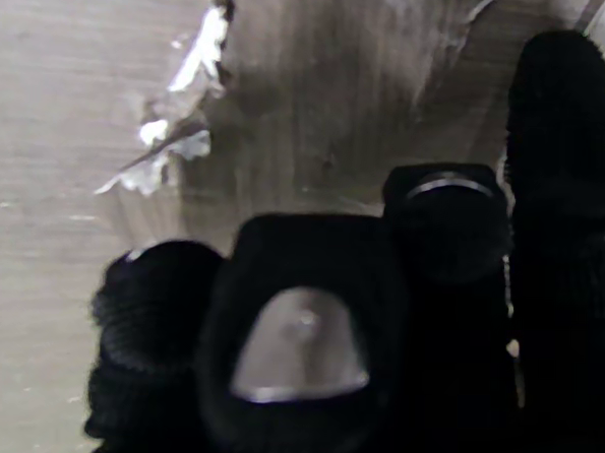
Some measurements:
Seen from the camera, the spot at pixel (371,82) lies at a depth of 0.097 meters.
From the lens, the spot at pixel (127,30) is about 0.087 meters away.
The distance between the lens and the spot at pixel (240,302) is 0.059 meters.
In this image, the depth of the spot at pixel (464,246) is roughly 0.068 meters.
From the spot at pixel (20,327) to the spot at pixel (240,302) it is 0.110 meters.
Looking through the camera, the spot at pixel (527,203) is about 0.078 meters away.
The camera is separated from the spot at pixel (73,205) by 0.117 meters.
